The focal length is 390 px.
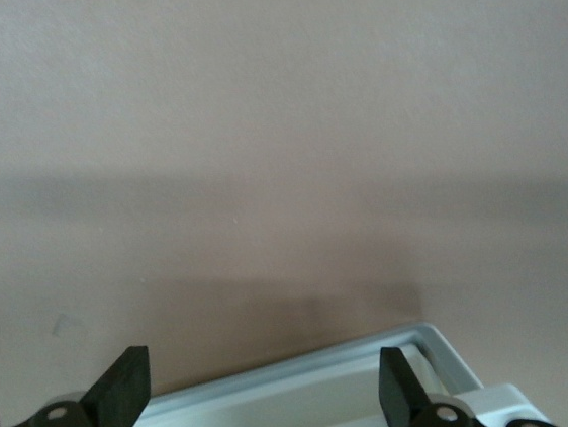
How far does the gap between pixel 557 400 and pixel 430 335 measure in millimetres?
133

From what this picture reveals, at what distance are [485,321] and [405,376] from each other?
0.20 m

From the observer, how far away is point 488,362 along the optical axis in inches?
11.60

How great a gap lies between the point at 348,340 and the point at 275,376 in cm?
6.0

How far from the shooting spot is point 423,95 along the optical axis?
9.79 inches

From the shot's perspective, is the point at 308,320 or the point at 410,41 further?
the point at 308,320

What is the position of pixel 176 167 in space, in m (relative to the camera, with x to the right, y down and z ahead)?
(-0.071, -0.030, 0.261)

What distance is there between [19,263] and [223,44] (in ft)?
0.69

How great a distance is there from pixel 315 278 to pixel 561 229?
175mm

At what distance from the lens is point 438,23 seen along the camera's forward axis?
238 mm

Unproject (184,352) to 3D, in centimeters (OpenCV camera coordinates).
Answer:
(-7.5, 10.5, 29.5)

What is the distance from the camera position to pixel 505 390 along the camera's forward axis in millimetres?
169

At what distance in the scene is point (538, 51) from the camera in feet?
0.79

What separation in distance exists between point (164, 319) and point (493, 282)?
9.54 inches

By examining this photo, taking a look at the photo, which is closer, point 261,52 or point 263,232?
point 261,52

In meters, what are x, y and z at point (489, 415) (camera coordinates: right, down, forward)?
(0.085, 0.083, 0.158)

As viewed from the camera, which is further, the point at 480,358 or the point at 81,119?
the point at 480,358

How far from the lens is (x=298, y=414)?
0.924ft

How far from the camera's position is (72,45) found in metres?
0.24

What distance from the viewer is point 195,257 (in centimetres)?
27.6

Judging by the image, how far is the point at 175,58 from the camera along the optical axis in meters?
0.24
